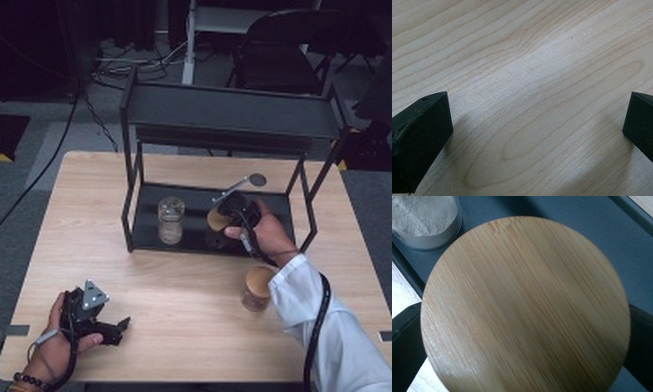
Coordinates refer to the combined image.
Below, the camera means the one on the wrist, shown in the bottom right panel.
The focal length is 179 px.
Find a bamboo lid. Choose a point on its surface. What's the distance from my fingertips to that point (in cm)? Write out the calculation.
Where the fingertips would meet: pixel (514, 304), depth ≈ 11.2 cm
Bamboo lid: pixel (525, 306), depth ≈ 5.8 cm
Ahead = object depth − fingertip depth = 5.8 − 11.2 = -5.4 cm
Right of the fingertips ≈ -0.1 cm
Down from the fingertips ≈ -0.2 cm
Distance = √(ahead² + right² + down²) = √((-5.4)² + (-0.1)² + (-0.2)²) = 5.4 cm
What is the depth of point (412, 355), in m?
0.071
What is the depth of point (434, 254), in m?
0.152
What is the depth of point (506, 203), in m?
0.166
